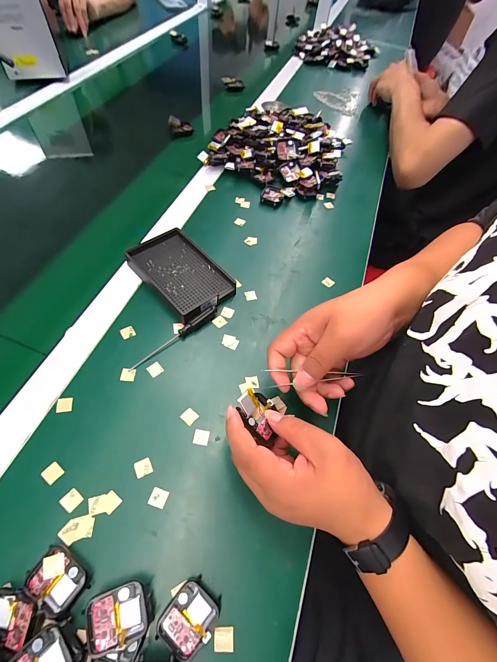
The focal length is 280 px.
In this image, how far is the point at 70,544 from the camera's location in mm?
225

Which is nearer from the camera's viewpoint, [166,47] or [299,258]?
[299,258]

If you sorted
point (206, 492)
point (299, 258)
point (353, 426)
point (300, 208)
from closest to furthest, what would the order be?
point (206, 492) → point (353, 426) → point (299, 258) → point (300, 208)

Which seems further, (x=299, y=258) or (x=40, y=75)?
(x=40, y=75)

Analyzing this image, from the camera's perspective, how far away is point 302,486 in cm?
20.4

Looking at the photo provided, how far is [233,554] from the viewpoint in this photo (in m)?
0.237

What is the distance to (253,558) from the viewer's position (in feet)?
0.776

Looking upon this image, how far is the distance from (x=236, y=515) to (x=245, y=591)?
0.058m

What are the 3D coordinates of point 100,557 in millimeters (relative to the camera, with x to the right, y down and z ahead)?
(-131, 199, 224)

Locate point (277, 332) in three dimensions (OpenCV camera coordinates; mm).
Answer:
(37, 6, 379)

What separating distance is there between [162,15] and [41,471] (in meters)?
1.568

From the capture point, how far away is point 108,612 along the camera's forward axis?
0.194m

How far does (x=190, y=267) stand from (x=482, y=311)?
32.6cm

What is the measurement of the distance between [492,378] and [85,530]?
1.145ft

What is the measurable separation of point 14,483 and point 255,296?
0.339 metres

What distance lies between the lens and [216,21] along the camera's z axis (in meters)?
1.199

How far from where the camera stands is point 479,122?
1.750 feet

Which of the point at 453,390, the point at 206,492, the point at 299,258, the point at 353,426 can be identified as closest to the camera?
the point at 453,390

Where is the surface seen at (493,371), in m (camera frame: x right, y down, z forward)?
(0.168, 0.030, 0.197)

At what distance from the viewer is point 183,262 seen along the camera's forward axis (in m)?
0.409

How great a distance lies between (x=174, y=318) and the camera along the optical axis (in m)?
0.368

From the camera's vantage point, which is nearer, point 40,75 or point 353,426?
point 353,426

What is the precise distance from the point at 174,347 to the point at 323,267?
0.860 feet
